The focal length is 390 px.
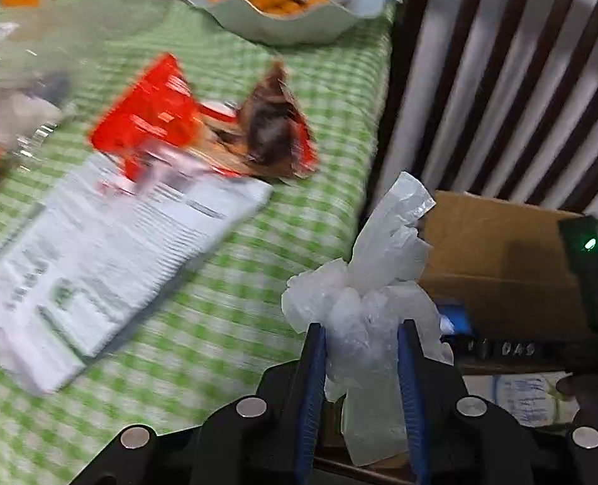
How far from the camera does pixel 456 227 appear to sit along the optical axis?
0.324m

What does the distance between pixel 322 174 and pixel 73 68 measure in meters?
0.286

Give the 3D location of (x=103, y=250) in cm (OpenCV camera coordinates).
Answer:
(-10.9, 0.5, 19.5)

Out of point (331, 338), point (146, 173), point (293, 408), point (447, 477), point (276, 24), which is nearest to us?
point (447, 477)

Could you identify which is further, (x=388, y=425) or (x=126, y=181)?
(x=126, y=181)

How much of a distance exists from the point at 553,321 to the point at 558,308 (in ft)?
0.114

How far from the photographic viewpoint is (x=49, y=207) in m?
0.215

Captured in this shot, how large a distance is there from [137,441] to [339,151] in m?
0.227

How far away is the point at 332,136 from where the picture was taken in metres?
0.267

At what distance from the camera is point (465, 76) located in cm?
41.4

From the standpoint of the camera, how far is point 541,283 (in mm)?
351

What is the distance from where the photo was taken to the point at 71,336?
16.6 cm

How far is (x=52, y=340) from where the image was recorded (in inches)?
6.46

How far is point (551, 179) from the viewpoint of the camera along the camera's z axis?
47.4 cm

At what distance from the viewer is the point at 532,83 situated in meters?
0.388

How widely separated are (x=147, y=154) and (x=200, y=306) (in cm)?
10.0

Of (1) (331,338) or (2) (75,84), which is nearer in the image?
(1) (331,338)

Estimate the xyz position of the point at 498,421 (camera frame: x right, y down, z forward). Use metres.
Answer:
(0.039, 0.037, 0.064)

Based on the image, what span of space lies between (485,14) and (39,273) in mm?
502

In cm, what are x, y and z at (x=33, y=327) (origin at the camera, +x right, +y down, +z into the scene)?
(-14.3, 4.4, 16.7)

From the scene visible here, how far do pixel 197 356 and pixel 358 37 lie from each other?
0.344 metres

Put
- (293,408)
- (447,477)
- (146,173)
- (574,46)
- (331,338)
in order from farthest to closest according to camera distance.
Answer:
(574,46) → (146,173) → (331,338) → (293,408) → (447,477)

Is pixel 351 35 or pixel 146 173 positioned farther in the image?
pixel 351 35
